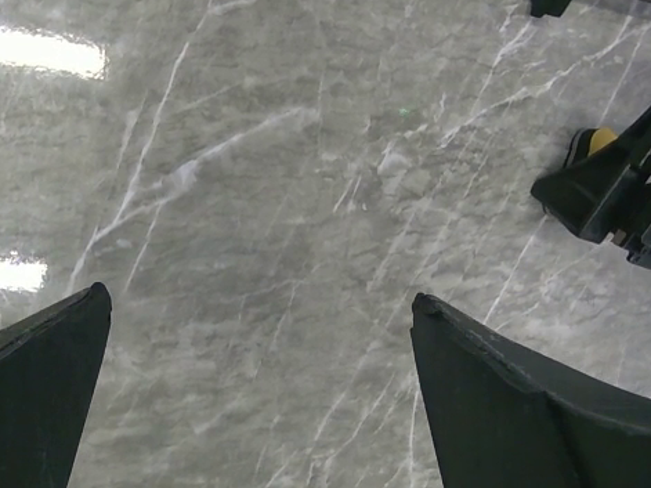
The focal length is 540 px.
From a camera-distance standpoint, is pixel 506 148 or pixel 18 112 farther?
pixel 506 148

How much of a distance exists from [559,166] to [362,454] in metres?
0.264

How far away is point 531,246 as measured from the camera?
43.1cm

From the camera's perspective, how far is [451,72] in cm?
37.2

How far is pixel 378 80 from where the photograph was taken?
353 millimetres

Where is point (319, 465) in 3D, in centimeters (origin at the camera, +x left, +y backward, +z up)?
(0.5, -40.2, -16.4)

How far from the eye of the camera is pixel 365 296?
0.384 m

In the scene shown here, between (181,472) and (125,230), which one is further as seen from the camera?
(181,472)

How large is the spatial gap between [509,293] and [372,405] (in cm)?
13.8

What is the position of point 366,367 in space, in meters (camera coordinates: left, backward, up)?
(-0.029, -0.398, -0.089)

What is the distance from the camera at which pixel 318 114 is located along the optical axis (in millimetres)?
342

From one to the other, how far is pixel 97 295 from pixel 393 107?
268mm

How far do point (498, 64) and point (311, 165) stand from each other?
6.03 inches

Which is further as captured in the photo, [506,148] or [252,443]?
[506,148]

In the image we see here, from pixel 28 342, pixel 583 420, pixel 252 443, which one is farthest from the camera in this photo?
pixel 252 443

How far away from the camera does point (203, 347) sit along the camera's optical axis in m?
0.347

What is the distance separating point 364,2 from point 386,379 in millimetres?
261

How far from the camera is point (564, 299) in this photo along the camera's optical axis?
0.456m

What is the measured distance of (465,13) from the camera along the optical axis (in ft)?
1.201

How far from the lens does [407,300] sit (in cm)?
39.8

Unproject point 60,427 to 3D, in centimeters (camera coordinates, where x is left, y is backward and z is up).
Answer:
(5.8, -11.3, -4.0)

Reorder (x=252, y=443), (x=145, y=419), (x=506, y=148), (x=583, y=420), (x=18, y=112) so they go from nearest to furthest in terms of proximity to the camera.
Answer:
1. (x=583, y=420)
2. (x=18, y=112)
3. (x=145, y=419)
4. (x=252, y=443)
5. (x=506, y=148)
